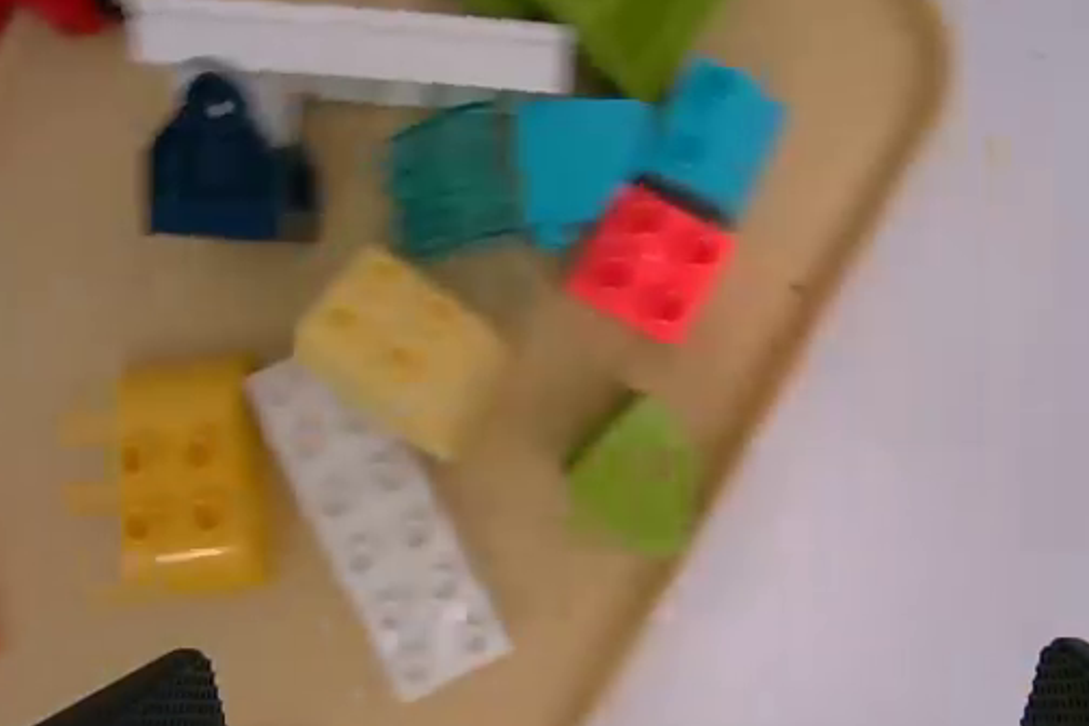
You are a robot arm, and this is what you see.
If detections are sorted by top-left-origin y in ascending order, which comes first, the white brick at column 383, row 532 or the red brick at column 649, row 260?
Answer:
the red brick
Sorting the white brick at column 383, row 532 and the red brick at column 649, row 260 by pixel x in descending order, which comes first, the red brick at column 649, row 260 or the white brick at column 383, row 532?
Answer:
the red brick
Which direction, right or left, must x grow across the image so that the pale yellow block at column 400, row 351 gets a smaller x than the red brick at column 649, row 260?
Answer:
right
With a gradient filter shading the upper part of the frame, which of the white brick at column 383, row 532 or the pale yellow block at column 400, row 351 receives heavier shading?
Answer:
the pale yellow block
